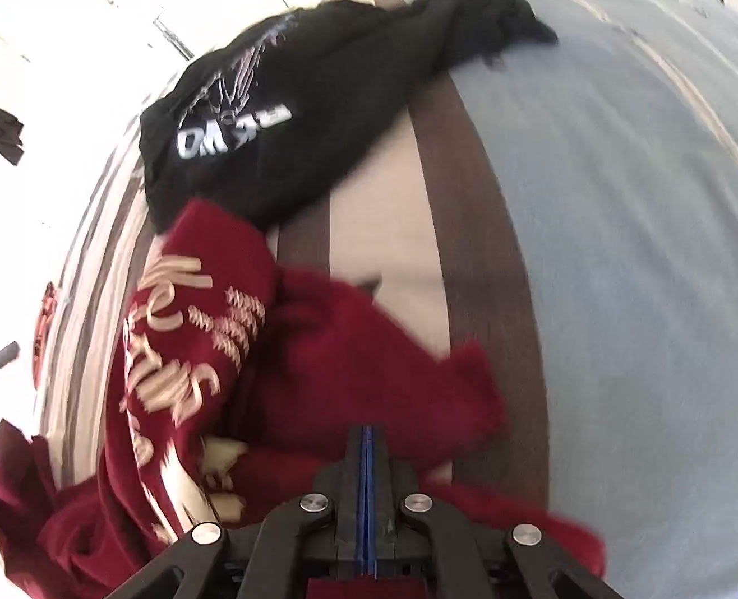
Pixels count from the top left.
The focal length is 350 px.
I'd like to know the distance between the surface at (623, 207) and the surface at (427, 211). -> 13.4 cm.
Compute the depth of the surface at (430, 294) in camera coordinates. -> 18.9 cm.
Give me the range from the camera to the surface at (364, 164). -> 25.0 cm.
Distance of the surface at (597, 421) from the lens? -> 13.7 cm.
